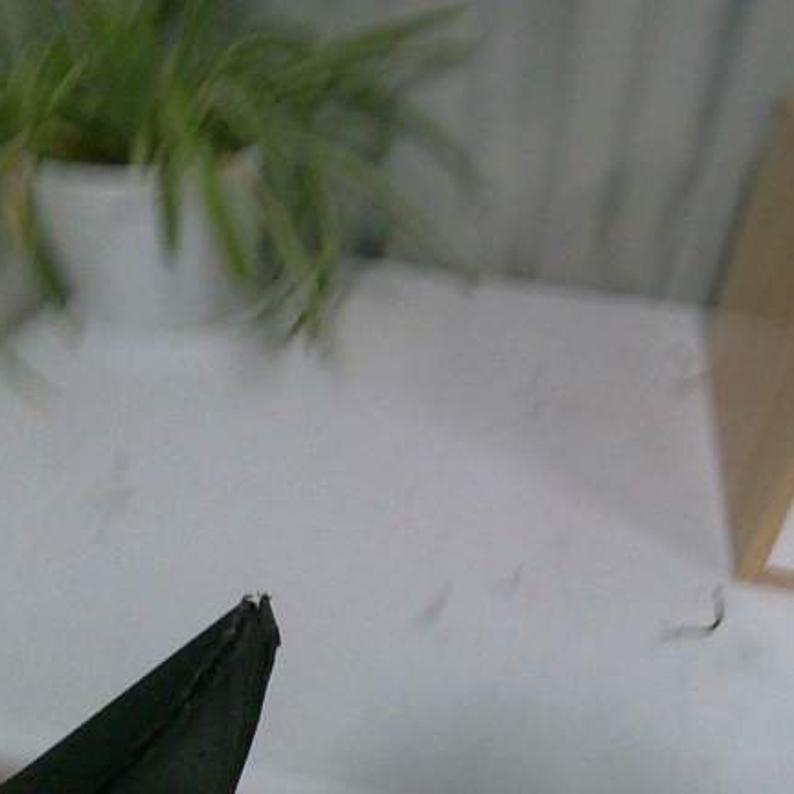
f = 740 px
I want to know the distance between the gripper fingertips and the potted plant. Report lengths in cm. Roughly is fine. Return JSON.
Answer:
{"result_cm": 45}
